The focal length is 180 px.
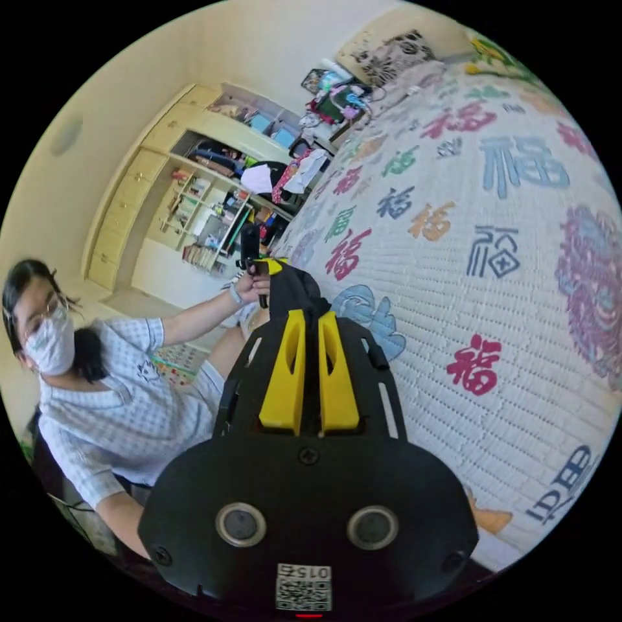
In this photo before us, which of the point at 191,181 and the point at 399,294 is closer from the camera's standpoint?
the point at 399,294

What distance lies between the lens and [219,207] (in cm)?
198.9

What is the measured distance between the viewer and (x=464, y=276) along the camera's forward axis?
0.132 meters

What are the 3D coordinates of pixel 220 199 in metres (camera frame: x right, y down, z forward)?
(-1.260, -1.583, 2.030)

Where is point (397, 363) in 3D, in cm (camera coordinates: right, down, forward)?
(8.4, 4.8, 16.4)

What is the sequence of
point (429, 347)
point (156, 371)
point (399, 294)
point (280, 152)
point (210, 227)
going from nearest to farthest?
1. point (429, 347)
2. point (399, 294)
3. point (156, 371)
4. point (280, 152)
5. point (210, 227)

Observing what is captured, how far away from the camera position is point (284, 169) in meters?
1.371

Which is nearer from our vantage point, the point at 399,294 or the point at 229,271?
the point at 399,294

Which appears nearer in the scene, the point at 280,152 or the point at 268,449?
the point at 268,449

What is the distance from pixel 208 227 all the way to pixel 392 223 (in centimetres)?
256.2

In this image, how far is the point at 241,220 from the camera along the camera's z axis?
1.973 meters

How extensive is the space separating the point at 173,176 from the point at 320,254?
284.4 cm

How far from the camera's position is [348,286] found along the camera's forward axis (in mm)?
275

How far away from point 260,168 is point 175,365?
2004mm

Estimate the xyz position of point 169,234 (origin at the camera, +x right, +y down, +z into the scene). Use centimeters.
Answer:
(-198.6, -112.3, 192.5)

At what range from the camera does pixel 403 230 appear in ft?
0.707

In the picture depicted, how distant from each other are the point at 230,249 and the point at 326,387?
8.010ft

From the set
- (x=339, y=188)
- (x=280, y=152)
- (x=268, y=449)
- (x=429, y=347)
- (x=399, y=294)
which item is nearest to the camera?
(x=268, y=449)

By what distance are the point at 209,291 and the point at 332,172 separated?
2.385 meters

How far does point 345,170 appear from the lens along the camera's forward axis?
529mm

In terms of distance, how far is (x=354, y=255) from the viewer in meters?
0.291

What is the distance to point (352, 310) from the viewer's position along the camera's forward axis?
248mm
